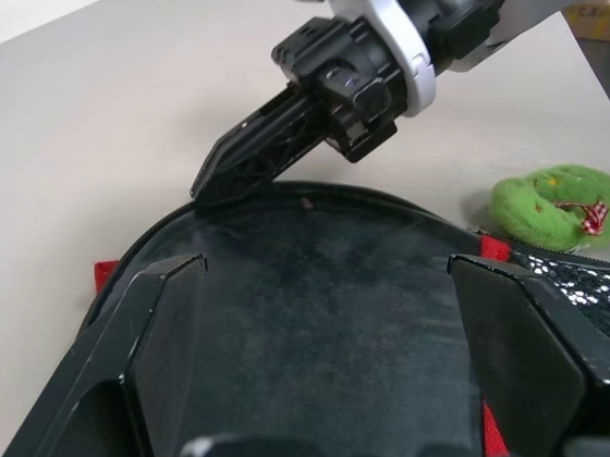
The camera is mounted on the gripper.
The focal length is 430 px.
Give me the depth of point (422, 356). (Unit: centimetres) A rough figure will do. The depth of point (422, 356) is 17 centimetres.
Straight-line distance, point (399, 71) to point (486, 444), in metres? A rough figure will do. Taking depth into account, point (399, 71) and point (486, 444) are 0.14 metres apart.
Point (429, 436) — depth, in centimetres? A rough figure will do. In camera coordinates, point (429, 436) has a depth of 15 centimetres.
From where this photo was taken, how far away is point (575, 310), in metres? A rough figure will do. Point (575, 310) lies at roughly 0.07 metres from the camera.
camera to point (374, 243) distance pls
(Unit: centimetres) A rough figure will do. Point (374, 243) has a depth from the camera of 21 centimetres.
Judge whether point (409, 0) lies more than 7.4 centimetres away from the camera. yes
